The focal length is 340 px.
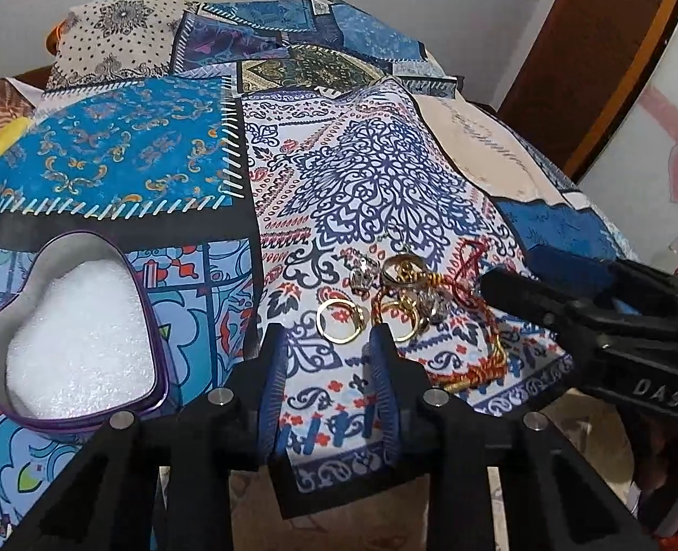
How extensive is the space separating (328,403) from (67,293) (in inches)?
5.14

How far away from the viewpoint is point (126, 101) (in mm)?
243

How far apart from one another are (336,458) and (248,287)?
0.101 metres

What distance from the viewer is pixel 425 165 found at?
0.215 m

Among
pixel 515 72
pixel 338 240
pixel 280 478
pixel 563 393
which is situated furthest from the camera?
pixel 515 72

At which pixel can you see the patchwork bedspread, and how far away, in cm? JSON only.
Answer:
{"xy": [111, 161], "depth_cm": 19.8}

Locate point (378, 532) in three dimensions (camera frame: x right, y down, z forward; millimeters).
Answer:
(13, 81, 81)

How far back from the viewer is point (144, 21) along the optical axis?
361 millimetres

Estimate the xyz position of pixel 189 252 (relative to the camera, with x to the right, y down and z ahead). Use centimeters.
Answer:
(-8.7, -1.2, 18.1)

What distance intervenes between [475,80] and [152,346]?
2.285 meters

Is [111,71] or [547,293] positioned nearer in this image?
[547,293]

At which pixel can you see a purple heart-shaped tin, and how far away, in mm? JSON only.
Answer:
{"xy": [74, 329], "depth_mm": 113}

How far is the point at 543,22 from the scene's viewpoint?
4.351ft

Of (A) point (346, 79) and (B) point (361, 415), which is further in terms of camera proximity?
(A) point (346, 79)

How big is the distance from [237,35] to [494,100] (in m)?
2.107

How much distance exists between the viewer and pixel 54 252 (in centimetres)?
12.1

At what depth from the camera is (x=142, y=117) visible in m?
0.230

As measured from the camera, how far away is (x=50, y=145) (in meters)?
0.171

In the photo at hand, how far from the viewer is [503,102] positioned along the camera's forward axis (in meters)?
1.854

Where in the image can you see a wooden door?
[600,19]

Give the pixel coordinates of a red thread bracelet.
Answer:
(469, 270)
